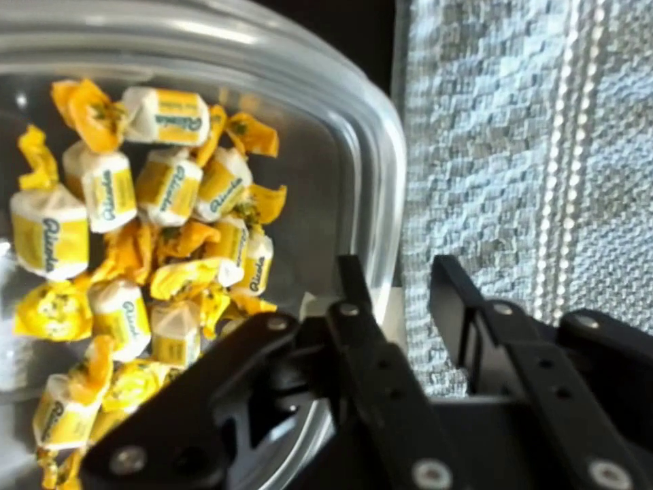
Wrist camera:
Kindly provide the distance between the point at column 469, row 455 and the point at column 587, row 362.
1. 5.2 centimeters
2. 2.5 centimeters
Answer:
1. 5.2 centimeters
How far does the point at column 469, row 455 lie from the point of view of this shot?
1. 5.2 centimeters
2. 8.3 centimeters
Answer:
2. 8.3 centimeters
How far does the camera sit from the point at column 587, row 362?
1. 54.8 centimeters
2. 11.8 centimeters
3. 25.5 centimeters
4. 5.5 centimeters
Answer:
2. 11.8 centimeters
how far away is the point at column 180, row 379 from the camera in this shot
1. 10.0 centimeters
2. 69.2 centimeters
3. 36.3 centimeters
4. 19.0 centimeters
Answer:
1. 10.0 centimeters
the depth at the point at column 71, row 179?
1. 14.0 centimeters
2. 143.4 centimeters
3. 66.0 centimeters
4. 30.4 centimeters
Answer:
1. 14.0 centimeters
